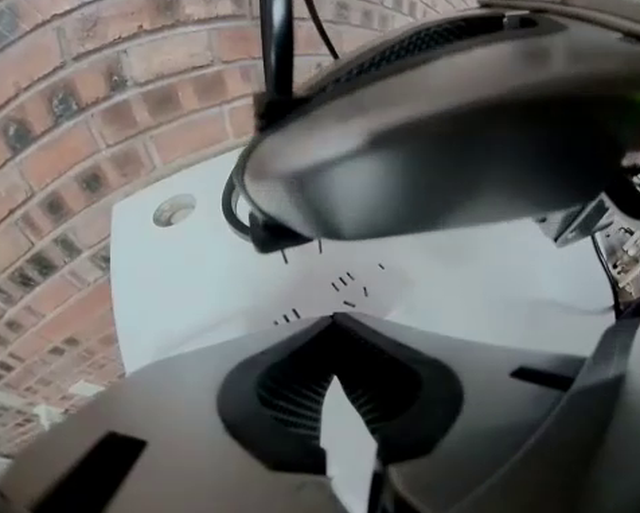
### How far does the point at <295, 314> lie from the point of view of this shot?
Its depth is about 15.4 centimeters.

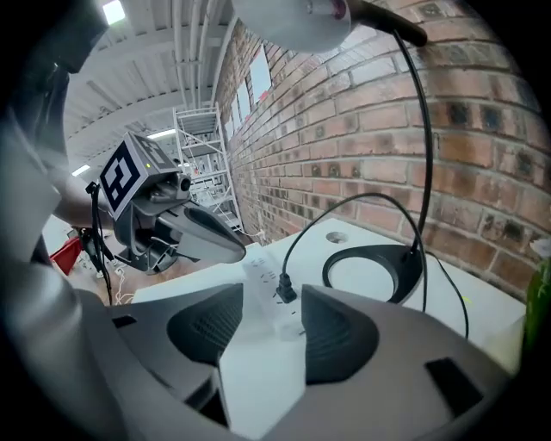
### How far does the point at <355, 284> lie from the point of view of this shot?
Its depth is about 17.6 centimeters.

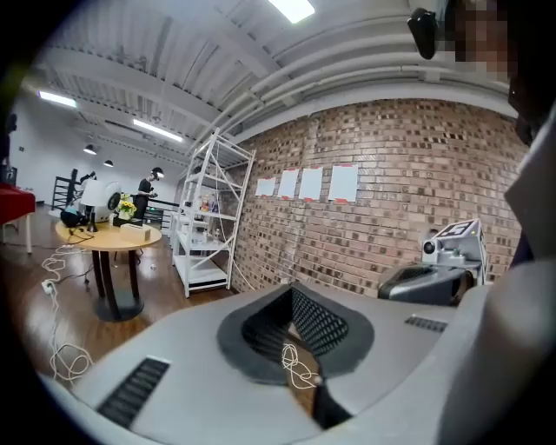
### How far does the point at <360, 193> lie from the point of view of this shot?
Its depth is about 86.3 centimeters.

